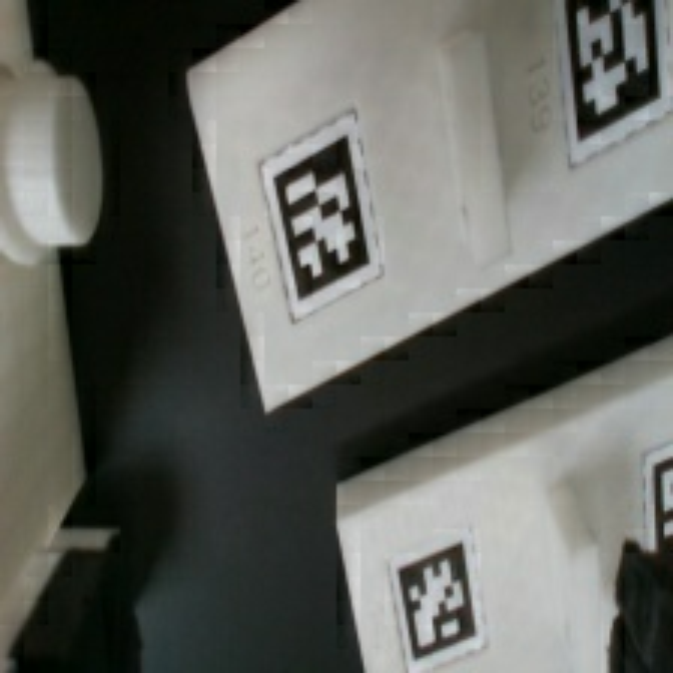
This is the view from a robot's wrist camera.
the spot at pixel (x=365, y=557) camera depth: 14.3 centimetres
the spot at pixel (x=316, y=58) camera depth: 11.6 centimetres
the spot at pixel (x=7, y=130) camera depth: 9.6 centimetres
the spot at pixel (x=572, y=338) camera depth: 14.1 centimetres
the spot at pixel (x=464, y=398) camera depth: 14.6 centimetres
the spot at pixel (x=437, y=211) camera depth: 12.1 centimetres
